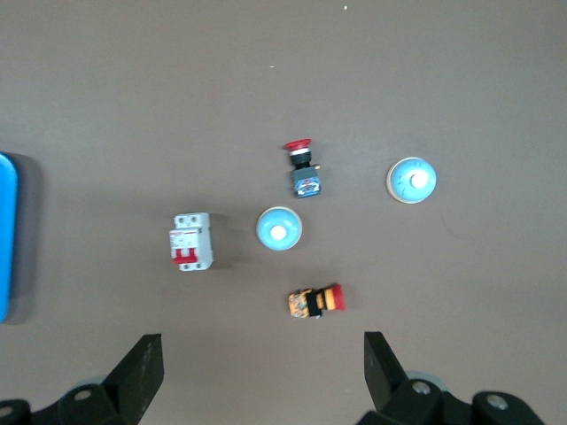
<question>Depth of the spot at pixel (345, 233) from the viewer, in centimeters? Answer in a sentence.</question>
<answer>Its depth is about 50.0cm.</answer>
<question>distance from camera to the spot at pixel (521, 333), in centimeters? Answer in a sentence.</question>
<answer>The camera is 50.6cm from the spot at pixel (521, 333).</answer>
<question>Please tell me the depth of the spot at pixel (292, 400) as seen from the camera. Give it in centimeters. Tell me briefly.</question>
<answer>Maybe 52.9cm.</answer>
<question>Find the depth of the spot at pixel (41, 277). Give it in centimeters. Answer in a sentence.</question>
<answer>Its depth is about 52.1cm.</answer>
